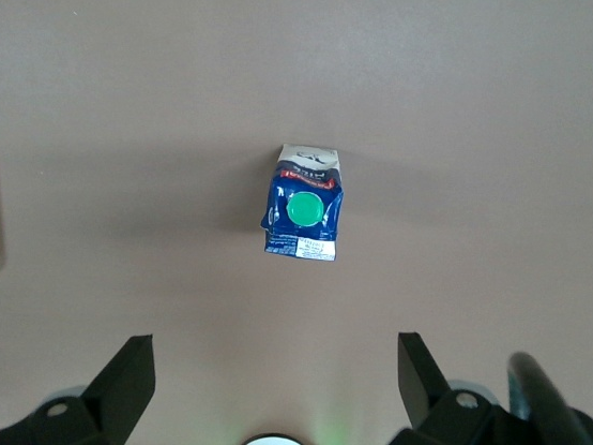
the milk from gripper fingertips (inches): 9
